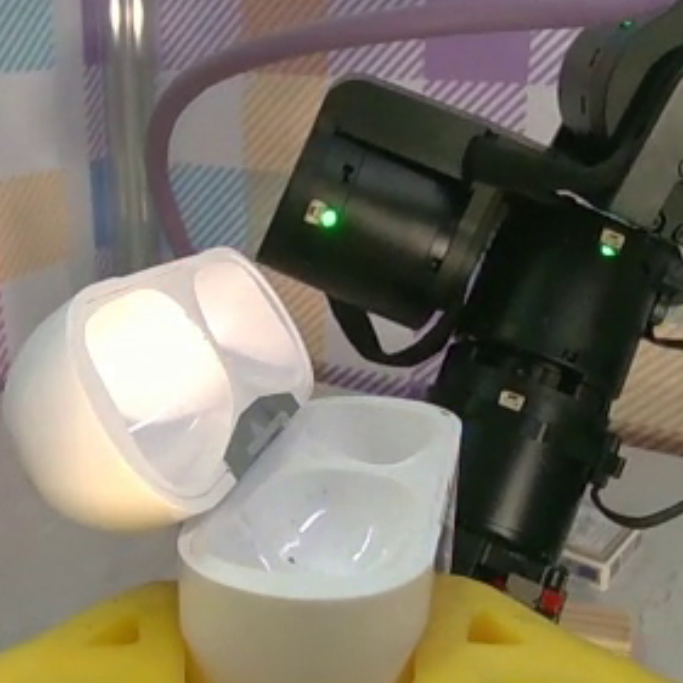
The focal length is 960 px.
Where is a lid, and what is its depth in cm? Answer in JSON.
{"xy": [166, 375], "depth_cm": 8.9}
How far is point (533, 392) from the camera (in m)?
0.286
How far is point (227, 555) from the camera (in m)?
0.075
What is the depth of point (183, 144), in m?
0.924
